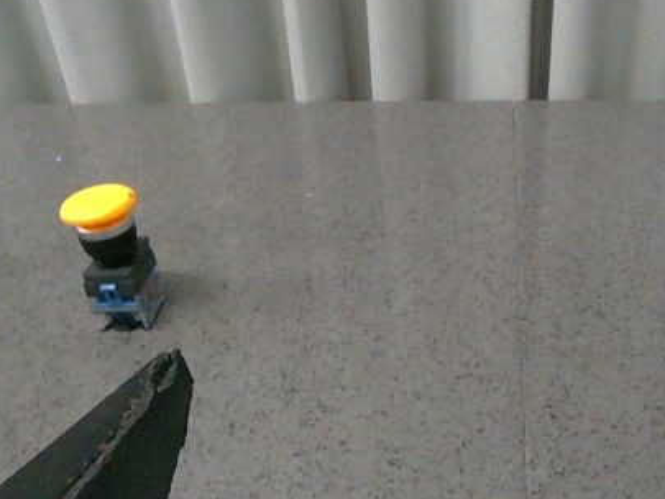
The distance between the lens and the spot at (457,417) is 30.4 centimeters.
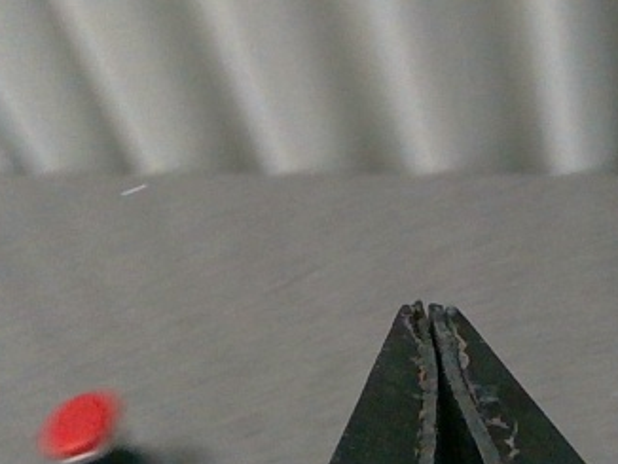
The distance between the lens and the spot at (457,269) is 50.5 centimeters.
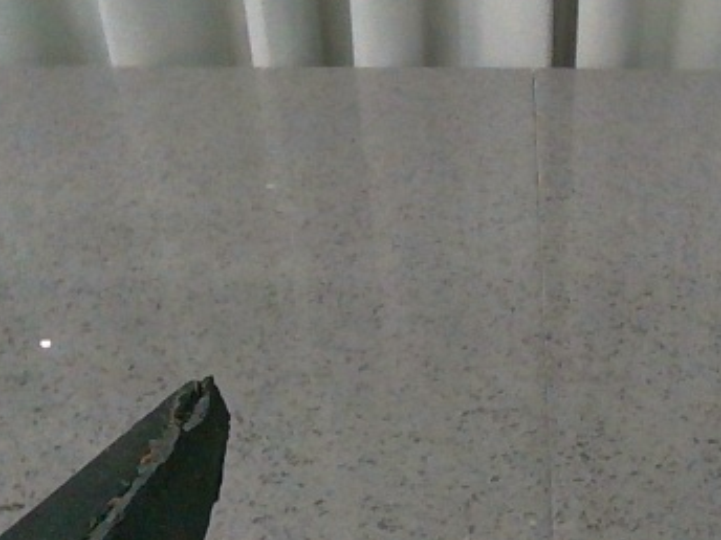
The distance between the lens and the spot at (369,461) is 31.5 centimeters.
